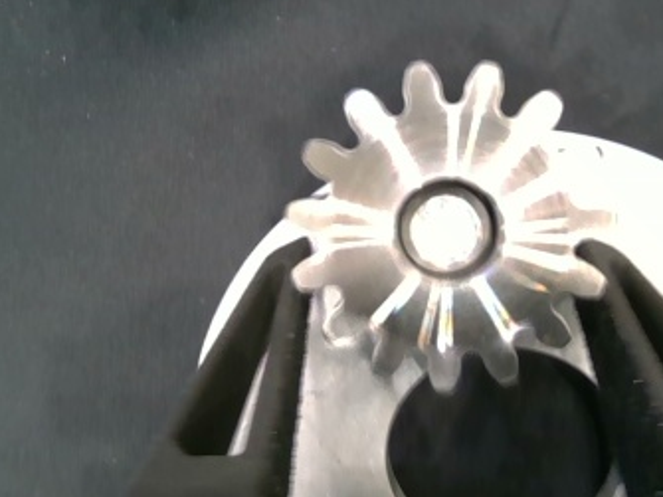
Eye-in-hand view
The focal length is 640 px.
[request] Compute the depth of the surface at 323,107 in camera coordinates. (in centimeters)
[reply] 13.6cm
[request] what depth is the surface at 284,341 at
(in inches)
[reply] 3.7in
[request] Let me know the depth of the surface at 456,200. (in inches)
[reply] 3.9in
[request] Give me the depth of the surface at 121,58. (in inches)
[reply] 5.6in
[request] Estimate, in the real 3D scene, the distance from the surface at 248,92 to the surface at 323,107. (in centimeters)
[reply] 1.6cm
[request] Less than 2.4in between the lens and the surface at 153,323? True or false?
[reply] false
